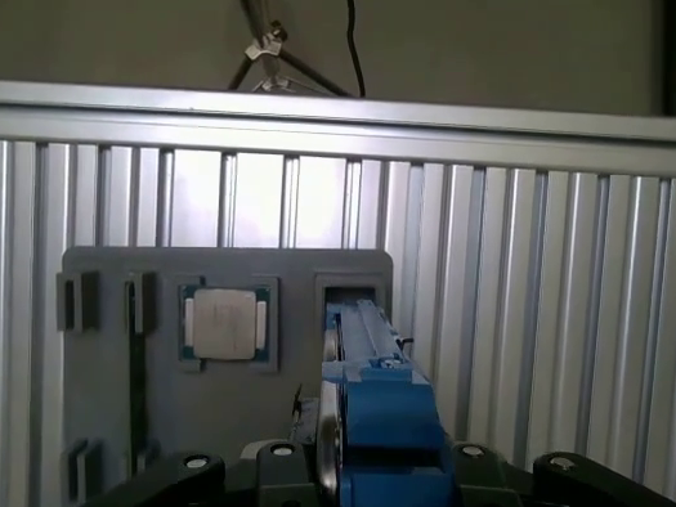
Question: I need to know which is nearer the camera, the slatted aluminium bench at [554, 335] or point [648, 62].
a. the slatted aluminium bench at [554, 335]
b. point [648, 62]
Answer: a.

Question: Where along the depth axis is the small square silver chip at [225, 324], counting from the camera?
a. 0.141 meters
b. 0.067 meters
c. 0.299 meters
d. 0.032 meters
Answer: c.

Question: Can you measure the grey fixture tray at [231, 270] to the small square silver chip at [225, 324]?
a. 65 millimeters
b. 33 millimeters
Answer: b.

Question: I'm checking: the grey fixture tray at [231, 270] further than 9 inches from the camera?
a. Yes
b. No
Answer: a.

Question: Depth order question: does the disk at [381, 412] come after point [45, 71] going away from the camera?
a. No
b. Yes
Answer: a.

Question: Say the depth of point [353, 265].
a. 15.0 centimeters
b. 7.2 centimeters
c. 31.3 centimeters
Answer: c.

